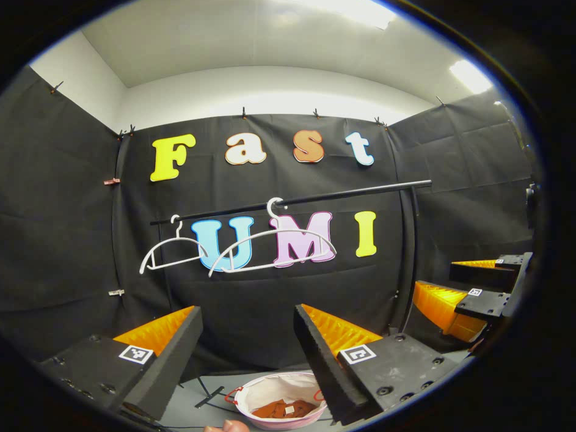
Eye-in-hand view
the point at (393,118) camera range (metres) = 1.281
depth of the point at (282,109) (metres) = 1.211
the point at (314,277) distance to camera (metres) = 1.004
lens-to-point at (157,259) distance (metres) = 0.867
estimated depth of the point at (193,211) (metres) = 0.963
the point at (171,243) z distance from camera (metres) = 0.897
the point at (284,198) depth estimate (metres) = 1.071
